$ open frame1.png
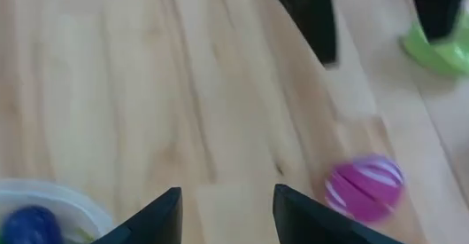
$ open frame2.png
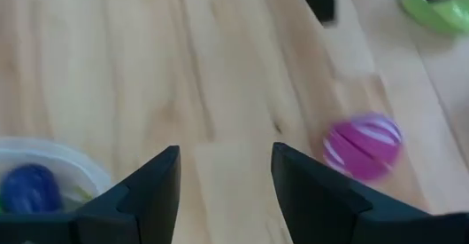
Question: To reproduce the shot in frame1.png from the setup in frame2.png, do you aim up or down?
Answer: up

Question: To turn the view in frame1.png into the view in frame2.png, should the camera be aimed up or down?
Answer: down

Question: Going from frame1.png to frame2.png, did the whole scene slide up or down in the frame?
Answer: up

